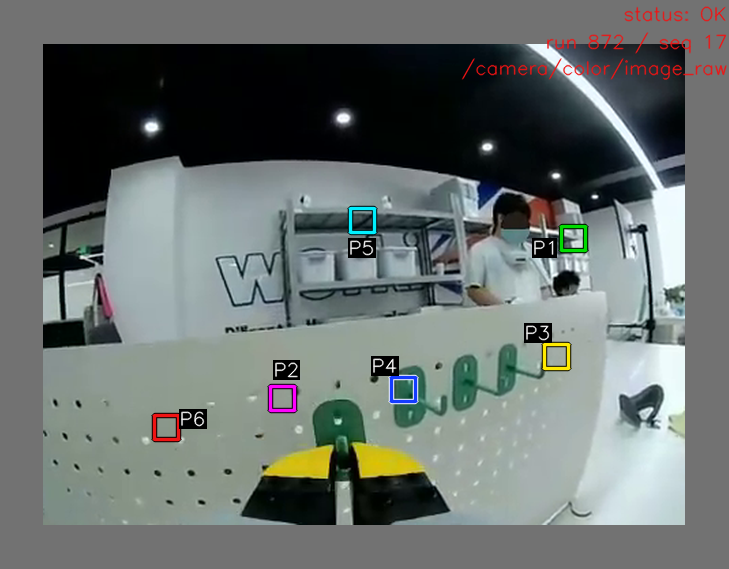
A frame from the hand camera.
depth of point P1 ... 348.7 cm
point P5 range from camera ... 244.8 cm
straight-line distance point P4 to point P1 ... 465.5 cm
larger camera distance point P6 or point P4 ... point P4
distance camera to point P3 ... 25.6 cm
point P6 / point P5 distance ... 240.8 cm
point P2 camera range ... 15.7 cm
